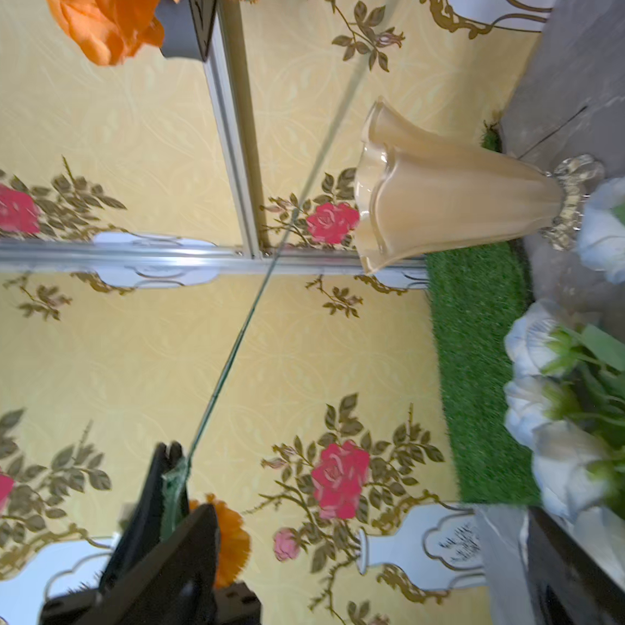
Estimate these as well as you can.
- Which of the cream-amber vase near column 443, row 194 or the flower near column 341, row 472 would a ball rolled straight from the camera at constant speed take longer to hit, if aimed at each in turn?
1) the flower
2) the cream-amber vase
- 1) the flower
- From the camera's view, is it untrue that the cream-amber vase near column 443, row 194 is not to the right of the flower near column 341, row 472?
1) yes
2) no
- 1) yes
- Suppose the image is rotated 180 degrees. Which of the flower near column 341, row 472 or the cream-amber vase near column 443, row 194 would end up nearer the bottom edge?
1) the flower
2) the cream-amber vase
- 2) the cream-amber vase
